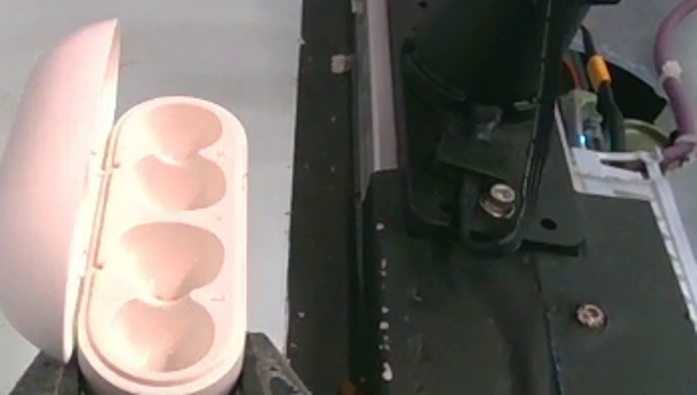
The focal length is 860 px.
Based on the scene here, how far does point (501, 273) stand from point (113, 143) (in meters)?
0.228

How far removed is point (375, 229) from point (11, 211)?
23.9 centimetres

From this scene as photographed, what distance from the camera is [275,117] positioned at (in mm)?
379

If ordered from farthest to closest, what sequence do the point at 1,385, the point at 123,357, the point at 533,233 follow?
the point at 533,233 → the point at 1,385 → the point at 123,357

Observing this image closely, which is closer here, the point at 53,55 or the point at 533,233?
the point at 53,55

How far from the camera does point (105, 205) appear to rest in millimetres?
126

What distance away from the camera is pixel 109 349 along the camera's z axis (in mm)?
111

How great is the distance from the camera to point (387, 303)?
0.315 m

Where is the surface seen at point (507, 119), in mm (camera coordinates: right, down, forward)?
(64, -32, 385)

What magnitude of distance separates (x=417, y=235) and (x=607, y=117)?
135mm

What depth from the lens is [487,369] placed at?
12.04 inches

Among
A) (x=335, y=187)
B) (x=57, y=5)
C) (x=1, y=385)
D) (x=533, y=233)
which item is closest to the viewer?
(x=1, y=385)

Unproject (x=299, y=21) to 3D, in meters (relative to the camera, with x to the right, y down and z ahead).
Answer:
(-0.026, -0.087, 0.435)

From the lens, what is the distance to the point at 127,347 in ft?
0.374

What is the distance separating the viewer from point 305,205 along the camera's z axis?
0.357 m

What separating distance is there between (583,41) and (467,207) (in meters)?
0.151

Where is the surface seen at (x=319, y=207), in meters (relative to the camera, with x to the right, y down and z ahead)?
(-0.013, 0.004, 0.360)

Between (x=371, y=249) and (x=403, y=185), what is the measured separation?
3.2cm

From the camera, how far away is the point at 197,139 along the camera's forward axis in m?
0.145

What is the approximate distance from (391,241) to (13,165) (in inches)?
9.17

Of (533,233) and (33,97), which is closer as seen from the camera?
(33,97)

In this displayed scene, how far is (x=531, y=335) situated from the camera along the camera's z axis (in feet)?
1.054

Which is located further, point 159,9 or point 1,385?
point 159,9
